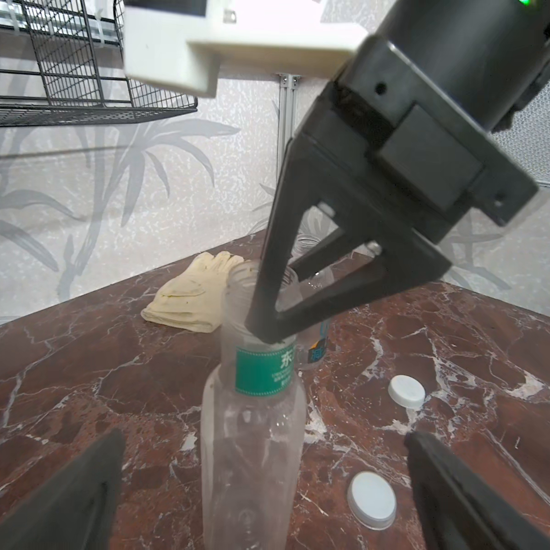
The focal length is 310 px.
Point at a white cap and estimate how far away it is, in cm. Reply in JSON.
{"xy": [370, 493], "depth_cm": 27.4}
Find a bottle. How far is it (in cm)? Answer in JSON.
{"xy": [253, 409], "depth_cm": 15.8}
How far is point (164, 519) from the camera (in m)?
0.263
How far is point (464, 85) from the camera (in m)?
0.098
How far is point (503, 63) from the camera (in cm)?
9.6
